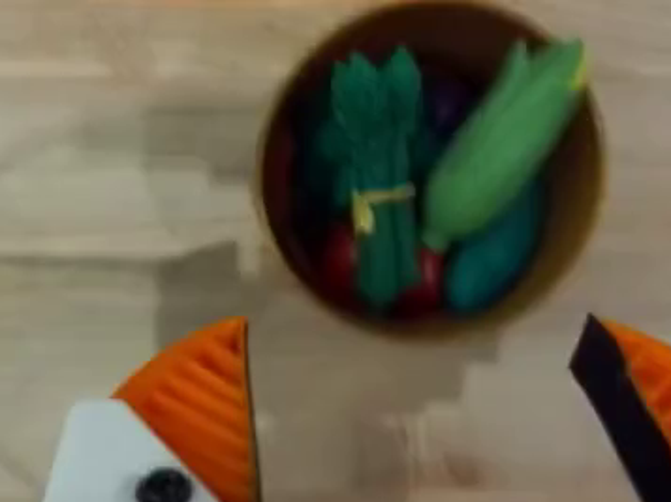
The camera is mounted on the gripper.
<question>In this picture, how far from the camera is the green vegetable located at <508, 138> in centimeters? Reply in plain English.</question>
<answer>That's 28.3 centimetres.</answer>
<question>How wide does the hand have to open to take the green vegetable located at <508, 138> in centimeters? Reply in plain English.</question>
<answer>Around 3.5 centimetres, I'd say.</answer>
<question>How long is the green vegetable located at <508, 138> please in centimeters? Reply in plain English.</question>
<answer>I'd guess 10.2 centimetres.</answer>
